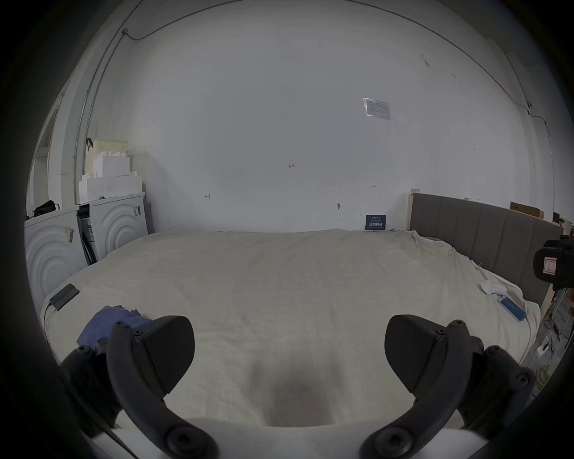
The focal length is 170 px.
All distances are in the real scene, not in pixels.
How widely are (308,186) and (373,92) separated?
95.8cm

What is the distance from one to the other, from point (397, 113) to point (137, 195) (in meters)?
2.192

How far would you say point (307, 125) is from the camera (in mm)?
1088

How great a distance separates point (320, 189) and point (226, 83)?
1.141 metres

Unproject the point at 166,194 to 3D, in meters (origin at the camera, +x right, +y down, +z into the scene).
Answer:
(-1.025, -0.296, 1.241)

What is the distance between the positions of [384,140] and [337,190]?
560 mm

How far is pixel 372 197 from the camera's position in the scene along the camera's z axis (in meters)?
1.192

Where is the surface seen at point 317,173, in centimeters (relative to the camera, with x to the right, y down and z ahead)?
(21.1, -39.4, 117.1)

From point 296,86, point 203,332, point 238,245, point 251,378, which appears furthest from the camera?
point 296,86

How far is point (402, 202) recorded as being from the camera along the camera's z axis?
46.69 inches

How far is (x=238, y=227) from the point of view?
4.210 feet

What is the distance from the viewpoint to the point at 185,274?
1.882ft

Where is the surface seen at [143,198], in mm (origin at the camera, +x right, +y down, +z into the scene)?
(-1210, -265, 1129)

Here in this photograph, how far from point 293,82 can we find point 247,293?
1394mm

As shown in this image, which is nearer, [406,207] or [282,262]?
[282,262]

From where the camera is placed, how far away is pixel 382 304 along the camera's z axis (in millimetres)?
417

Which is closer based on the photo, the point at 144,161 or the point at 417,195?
the point at 417,195

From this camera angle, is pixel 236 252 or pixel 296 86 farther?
pixel 296 86

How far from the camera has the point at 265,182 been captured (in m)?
1.199

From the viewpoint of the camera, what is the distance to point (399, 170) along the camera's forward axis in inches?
44.37

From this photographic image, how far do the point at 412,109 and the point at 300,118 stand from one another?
0.989 m

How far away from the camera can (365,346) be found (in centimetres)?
29.4

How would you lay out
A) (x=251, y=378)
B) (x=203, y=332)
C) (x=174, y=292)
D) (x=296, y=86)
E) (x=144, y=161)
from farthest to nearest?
(x=144, y=161) > (x=296, y=86) > (x=174, y=292) > (x=203, y=332) > (x=251, y=378)
